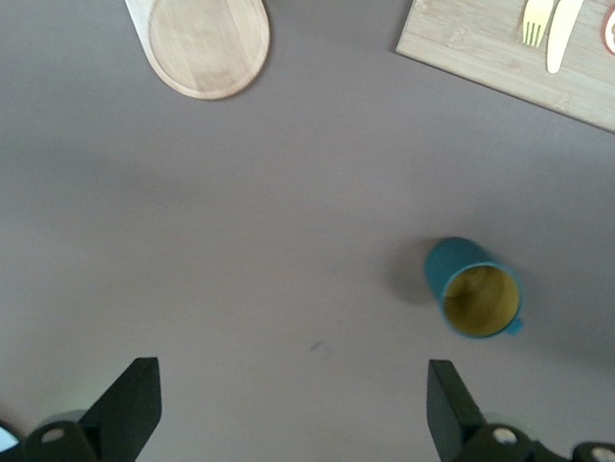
left shift needed to align gripper with the cup at (x=475, y=289)? Return a boolean.
False
At what distance from the camera does the cup at (x=475, y=289) appear?
524mm.
